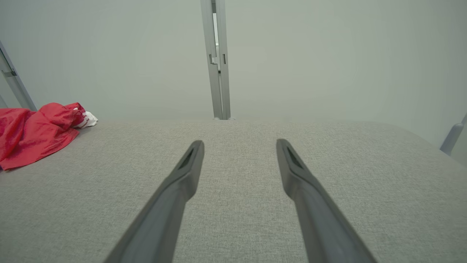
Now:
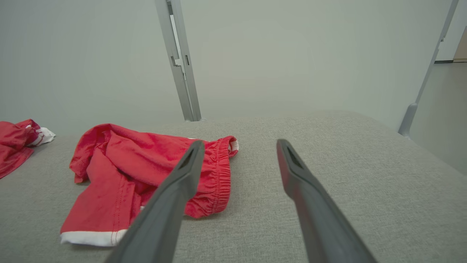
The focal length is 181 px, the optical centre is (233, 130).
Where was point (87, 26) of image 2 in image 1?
[134, 20]
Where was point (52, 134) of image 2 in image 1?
[95, 119]
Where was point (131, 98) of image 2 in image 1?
[166, 92]
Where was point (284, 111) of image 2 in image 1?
[316, 118]
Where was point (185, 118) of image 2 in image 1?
[215, 115]
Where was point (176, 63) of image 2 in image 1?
[213, 61]
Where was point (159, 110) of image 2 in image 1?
[191, 105]
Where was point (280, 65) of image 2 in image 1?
[317, 71]
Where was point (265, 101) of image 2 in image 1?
[297, 106]
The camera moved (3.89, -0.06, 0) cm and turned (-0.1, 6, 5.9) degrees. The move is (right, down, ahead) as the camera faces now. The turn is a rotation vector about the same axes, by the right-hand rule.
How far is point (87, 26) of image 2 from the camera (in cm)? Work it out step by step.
In image 1: (134, 20)
Lens distortion: too large to triangulate
Estimated depth ~ 61.0 cm
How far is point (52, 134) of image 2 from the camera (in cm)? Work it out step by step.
In image 1: (95, 119)
Lens distortion: too large to triangulate
Estimated depth ~ 48.0 cm
